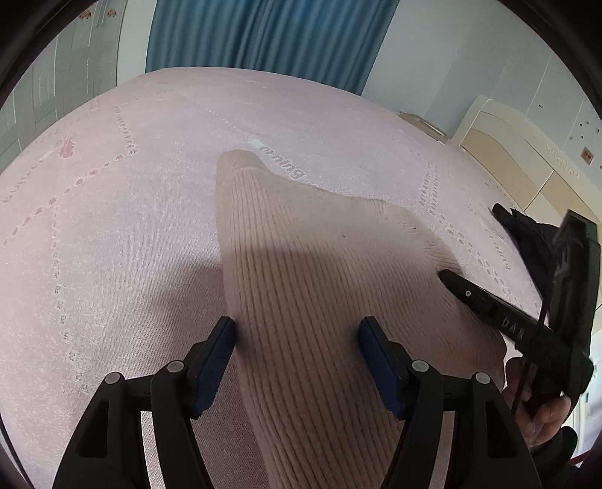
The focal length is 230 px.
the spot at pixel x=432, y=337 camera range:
15.5 cm
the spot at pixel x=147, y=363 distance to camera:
11.8 cm
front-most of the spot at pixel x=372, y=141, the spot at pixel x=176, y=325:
The spot at pixel x=176, y=325
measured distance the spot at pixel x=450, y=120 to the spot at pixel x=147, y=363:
237.9 cm
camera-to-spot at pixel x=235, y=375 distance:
13.0 cm
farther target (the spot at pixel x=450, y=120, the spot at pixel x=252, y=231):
The spot at pixel x=450, y=120
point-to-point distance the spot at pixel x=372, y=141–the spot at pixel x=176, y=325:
57.7 cm
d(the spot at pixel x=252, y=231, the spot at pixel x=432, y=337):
16.1 cm
